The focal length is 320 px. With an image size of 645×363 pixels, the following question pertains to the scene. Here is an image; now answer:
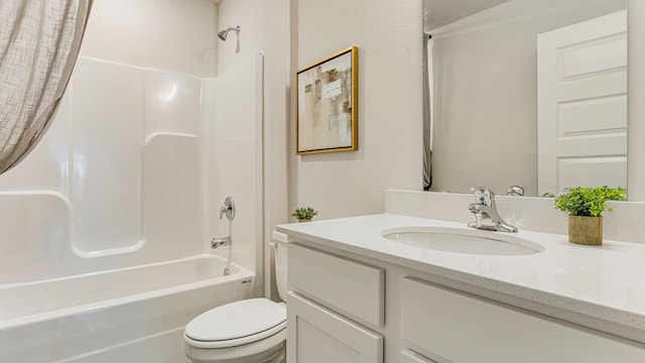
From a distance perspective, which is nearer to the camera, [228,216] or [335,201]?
[335,201]

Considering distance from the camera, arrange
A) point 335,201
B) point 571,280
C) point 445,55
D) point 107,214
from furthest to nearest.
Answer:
point 107,214, point 335,201, point 445,55, point 571,280

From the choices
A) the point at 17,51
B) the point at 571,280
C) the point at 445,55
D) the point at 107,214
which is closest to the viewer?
the point at 571,280

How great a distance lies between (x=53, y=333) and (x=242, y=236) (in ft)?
3.15

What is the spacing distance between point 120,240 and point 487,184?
2245 millimetres

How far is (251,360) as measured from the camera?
4.25 ft

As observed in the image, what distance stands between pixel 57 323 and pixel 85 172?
1.07 m

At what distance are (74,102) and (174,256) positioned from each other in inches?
47.3

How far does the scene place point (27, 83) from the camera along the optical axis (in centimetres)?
80

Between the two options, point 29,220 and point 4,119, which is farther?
point 29,220

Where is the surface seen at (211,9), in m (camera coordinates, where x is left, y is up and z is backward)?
(0.91, 1.40, -2.63)

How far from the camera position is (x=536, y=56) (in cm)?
99

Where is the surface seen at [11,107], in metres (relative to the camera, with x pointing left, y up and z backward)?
(0.77, 0.18, -0.80)

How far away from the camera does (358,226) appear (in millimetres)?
1042

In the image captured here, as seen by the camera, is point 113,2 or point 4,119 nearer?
point 4,119

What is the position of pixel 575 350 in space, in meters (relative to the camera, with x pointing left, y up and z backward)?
(-0.36, -0.24, -0.45)

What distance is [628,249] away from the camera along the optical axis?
2.38 ft

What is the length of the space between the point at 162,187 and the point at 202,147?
415mm

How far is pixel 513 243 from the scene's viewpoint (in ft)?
2.90

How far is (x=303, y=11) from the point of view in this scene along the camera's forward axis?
1.86 m

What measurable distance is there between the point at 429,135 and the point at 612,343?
3.04 ft

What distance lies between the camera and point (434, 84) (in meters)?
1.25

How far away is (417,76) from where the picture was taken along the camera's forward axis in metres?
1.29
